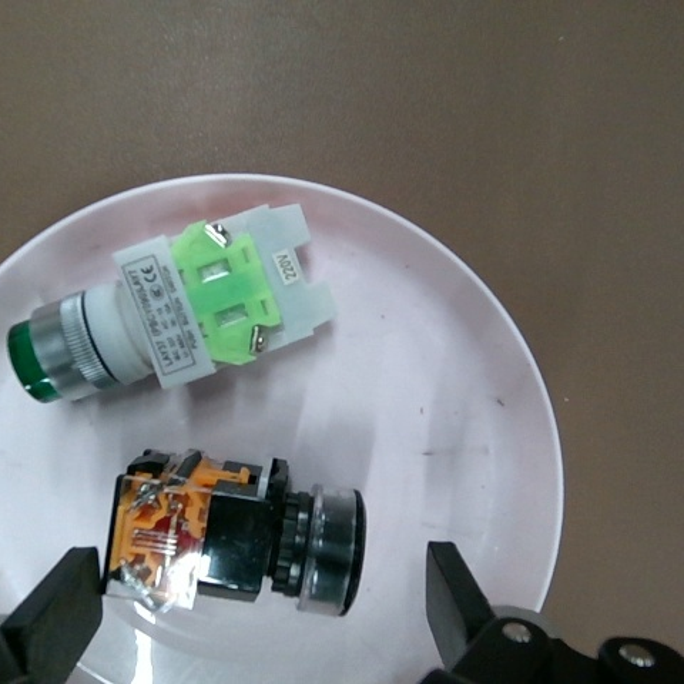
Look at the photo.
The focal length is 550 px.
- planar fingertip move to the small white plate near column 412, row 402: Right 1.8 inches; up 1.8 inches.
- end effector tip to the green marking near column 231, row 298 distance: 3.1 inches.
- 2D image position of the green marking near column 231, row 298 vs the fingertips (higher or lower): Higher.
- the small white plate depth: 6.7 inches.
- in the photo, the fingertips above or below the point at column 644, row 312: Below.
